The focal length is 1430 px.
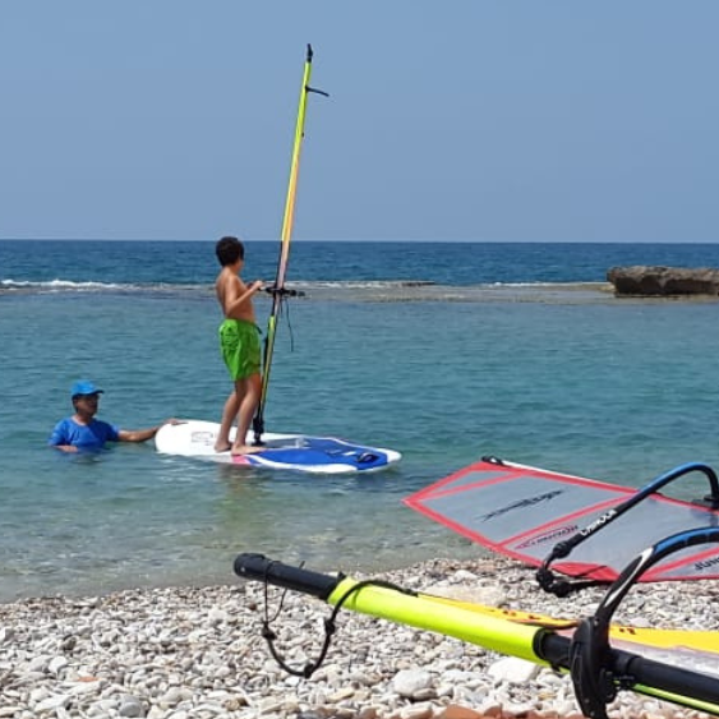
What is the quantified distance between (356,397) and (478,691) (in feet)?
40.5

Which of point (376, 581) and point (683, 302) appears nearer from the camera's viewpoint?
point (376, 581)

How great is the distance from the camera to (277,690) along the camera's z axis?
6065 millimetres

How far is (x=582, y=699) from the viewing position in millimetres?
4542

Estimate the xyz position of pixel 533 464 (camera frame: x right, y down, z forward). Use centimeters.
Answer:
(157, 94, 1286)

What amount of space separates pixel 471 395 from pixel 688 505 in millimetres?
9670

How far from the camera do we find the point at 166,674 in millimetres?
6289

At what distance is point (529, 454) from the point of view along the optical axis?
529 inches

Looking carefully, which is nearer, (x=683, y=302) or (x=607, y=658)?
(x=607, y=658)

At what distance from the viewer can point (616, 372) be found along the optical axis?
70.7 ft

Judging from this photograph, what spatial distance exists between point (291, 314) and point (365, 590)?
101 ft

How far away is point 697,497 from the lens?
11.1 m

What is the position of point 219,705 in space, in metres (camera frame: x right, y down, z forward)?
(-0.57, 1.40, 5.86)

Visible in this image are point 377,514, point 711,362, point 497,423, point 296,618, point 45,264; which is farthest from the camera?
point 45,264

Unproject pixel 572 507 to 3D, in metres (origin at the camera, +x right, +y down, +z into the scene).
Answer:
(1.36, 0.95, 9.11)

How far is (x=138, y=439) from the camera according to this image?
13.8 metres

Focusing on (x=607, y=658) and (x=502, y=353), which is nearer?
(x=607, y=658)

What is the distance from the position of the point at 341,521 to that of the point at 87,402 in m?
3.85

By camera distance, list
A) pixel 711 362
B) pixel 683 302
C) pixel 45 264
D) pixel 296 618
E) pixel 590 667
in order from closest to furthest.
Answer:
pixel 590 667 < pixel 296 618 < pixel 711 362 < pixel 683 302 < pixel 45 264

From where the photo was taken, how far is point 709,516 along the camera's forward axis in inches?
334

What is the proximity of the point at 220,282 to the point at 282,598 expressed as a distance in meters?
5.62

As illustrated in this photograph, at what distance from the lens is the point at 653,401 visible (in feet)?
58.3

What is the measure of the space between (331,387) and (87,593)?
438 inches
